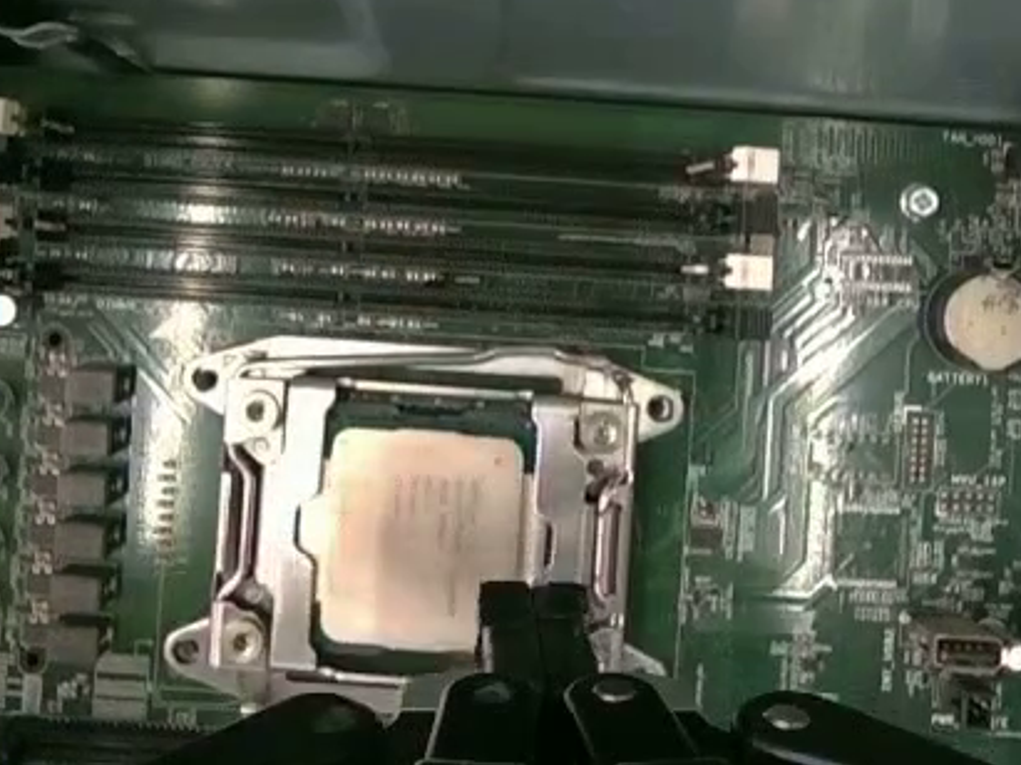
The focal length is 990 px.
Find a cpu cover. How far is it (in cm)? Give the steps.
Position in the image: (403, 378)
Opposite edges: (218, 521), (630, 540)
Size in the image = √((630 − 218)² + (540 − 521)²) = 412 px
Actual size ≈ 8.3 cm
Depth = focal length × actual size / size in the image = 990 × 8.3 / 412 = 19.9 cm
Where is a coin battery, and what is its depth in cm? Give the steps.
Position in the image: (980, 314)
Opposite edges: (965, 363), (1008, 277)
Size in the image = √((1008 − 965)² + (363 − 277)²) = 96 px
Actual size ≈ 2.0 cm
Depth = focal length × actual size / size in the image = 990 × 2.0 / 96 = 20.6 cm
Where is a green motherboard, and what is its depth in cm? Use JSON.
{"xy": [873, 460], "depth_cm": 20.4}
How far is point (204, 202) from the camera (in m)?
0.203
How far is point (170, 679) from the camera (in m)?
0.201
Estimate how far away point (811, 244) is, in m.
0.206
